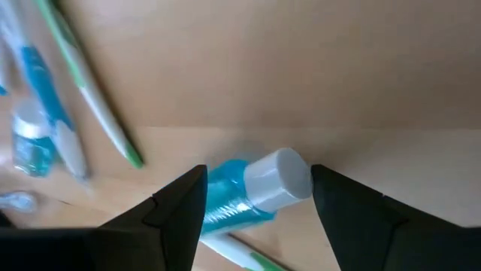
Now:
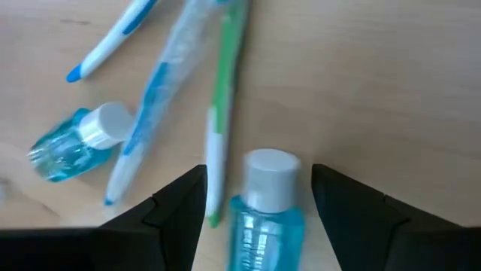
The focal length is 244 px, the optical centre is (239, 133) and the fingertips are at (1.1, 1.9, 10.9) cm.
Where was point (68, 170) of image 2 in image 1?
[47, 163]
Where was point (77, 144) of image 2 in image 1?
[32, 143]
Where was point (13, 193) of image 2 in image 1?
[39, 198]
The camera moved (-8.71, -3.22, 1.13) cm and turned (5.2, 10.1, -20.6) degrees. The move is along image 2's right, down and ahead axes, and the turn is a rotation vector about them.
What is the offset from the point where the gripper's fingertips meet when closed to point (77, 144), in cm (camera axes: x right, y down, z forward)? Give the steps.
In image 1: (32, 143)
Lens distortion: small
Without the rotation = (32, 143) rotated by (-5.2, -10.1, 20.6) degrees = (-45, 73)
Parallax in x = -45 − 77 = -122 px
Pixels from centre = -45 − 239 = -284 px
Depth = (focal length × move right − pixels from centre × move ahead) / parallax = (244 × (-8.71) − (-284) × 1.13) / (-122) = (-2125.24 − (-320.92)) / (-122) = -1804.32 / (-122) = 14.8 cm
Right of the camera = (x − centre x) × depth / focal length = (77 − 239) × 14.8 / 244 = -9.8 cm
Down from the camera = (y − centre y) × depth / focal length = (144 − 133) × 14.8 / 244 = 0.7 cm
From the fingertips = (right, down, depth) − fingertips = (-9.8, 0.7, 14.8) − (1.1, 1.9, 10.9) = (-10.9, -1.2, 3.9) cm
Would the fingertips close on that exact spot? no
